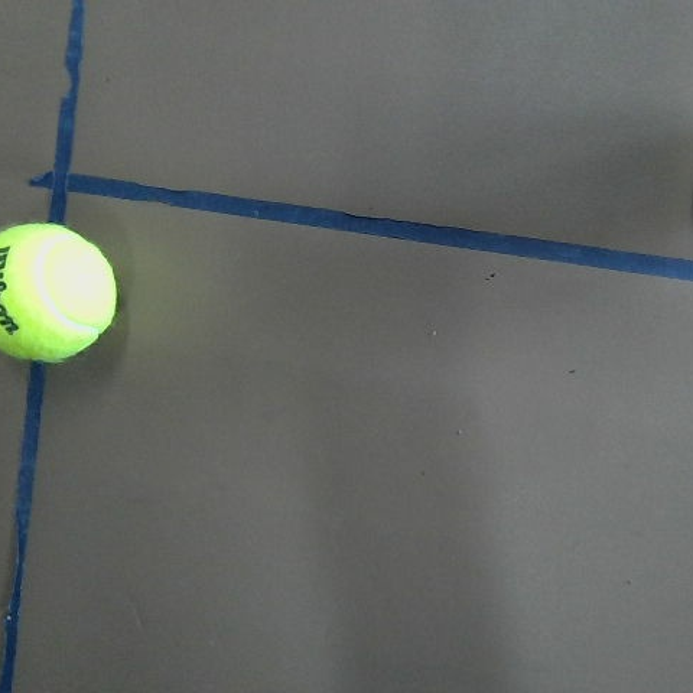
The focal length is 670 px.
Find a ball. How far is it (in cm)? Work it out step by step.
Position in the image: (38, 285)
Endpoints: (39, 224), (39, 360)
Apparent size = 360 - 224 = 136 px
Actual size ≈ 6.6 cm
Distance from the camera = focal length × actual size / apparent size = 670 × 6.6 / 136 = 32.5 cm
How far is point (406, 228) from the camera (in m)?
0.351
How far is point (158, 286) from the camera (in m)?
0.368
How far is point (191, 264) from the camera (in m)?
0.365
